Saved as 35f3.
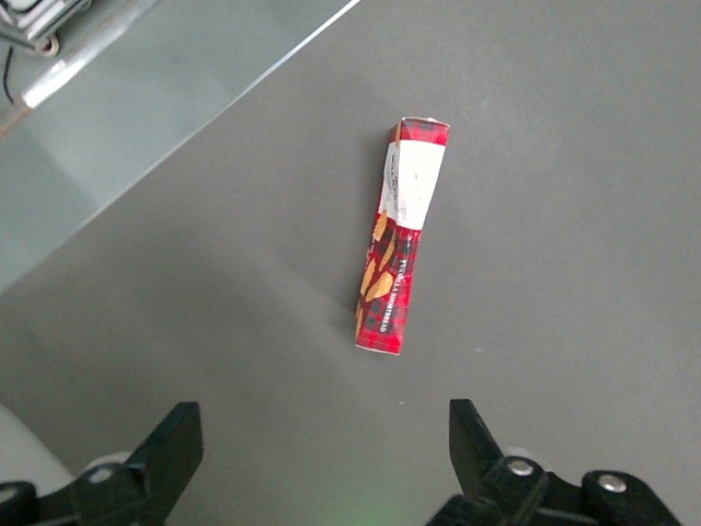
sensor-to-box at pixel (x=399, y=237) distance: 0.366m.
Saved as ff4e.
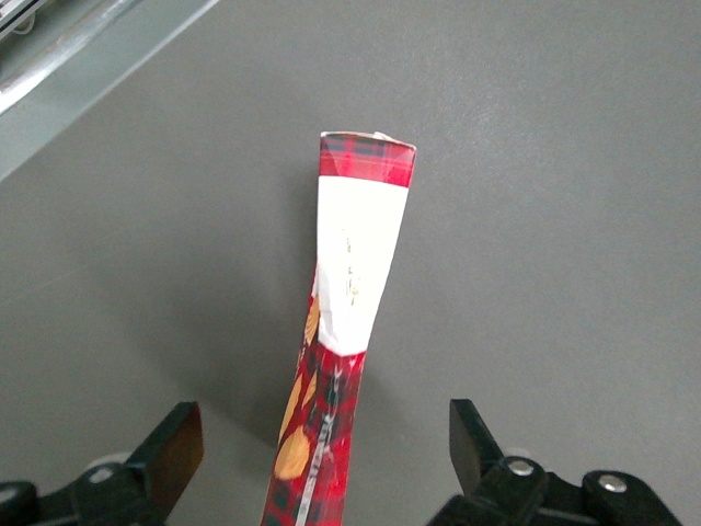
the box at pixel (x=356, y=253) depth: 0.175m.
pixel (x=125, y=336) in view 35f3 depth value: 0.509m.
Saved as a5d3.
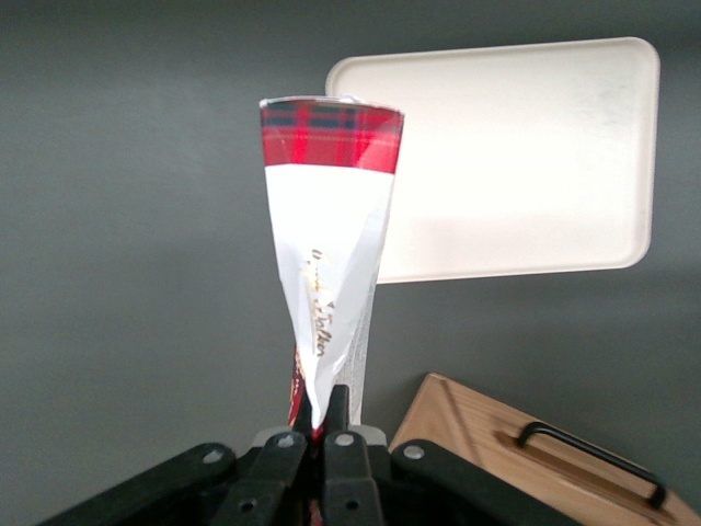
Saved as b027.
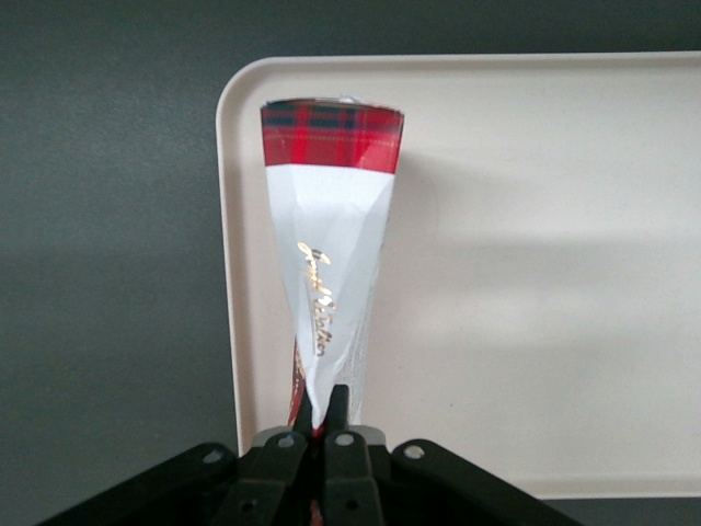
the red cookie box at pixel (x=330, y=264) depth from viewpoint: 0.130m.
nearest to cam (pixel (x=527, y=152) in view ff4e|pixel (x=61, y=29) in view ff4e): Pixel (x=527, y=152) in view ff4e.
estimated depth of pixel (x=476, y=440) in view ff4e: 0.118m.
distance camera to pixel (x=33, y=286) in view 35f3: 0.498m.
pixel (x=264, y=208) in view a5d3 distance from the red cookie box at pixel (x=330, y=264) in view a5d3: 0.410m.
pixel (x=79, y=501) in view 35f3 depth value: 0.095m.
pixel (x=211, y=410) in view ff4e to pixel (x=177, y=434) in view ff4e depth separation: 0.173m.
